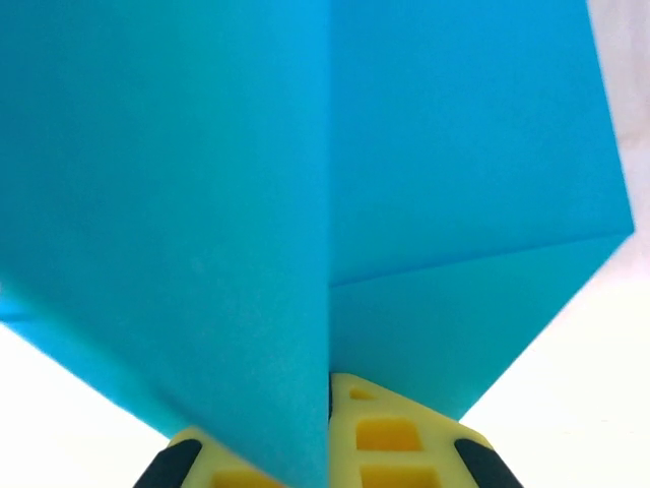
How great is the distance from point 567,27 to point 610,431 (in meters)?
0.11

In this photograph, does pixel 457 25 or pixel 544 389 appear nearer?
pixel 457 25

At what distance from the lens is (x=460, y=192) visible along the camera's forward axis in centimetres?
9.3

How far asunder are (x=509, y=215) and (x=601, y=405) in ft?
0.21

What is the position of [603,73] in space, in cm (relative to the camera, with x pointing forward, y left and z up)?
(7.9, -5.7, 3.5)

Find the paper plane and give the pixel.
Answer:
[203, 203]

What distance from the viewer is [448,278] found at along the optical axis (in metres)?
0.10

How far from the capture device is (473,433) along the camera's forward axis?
0.211 feet

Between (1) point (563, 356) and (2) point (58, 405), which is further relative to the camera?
(2) point (58, 405)

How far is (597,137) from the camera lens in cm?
8.5

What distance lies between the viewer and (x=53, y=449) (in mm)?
161

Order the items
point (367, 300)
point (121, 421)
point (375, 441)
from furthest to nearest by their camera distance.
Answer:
point (121, 421) → point (367, 300) → point (375, 441)

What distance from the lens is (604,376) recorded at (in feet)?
0.35

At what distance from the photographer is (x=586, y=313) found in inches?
3.95

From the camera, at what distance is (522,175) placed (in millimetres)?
90

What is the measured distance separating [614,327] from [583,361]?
12 millimetres

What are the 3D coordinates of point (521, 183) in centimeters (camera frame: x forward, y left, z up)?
(9.1, -4.6, 1.4)

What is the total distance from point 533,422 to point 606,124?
85 mm
